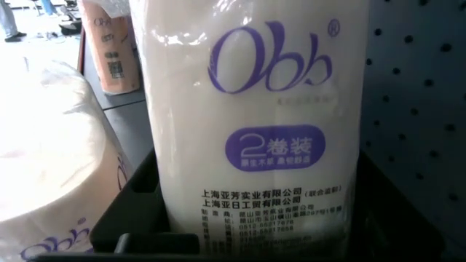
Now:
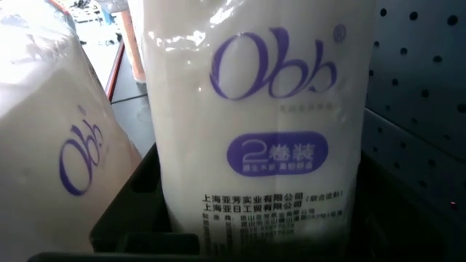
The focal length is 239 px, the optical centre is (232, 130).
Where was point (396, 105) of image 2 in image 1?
hidden
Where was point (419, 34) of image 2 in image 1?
hidden
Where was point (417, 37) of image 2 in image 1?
hidden
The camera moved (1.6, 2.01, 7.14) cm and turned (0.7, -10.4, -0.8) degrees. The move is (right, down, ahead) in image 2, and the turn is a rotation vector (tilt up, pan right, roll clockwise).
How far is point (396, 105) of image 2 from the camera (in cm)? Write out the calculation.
Same point in image 1: hidden, so can't triangulate
Depth by eye: about 20.9 cm
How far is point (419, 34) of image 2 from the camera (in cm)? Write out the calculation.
Same point in image 1: hidden, so can't triangulate
Depth by eye: about 18.0 cm
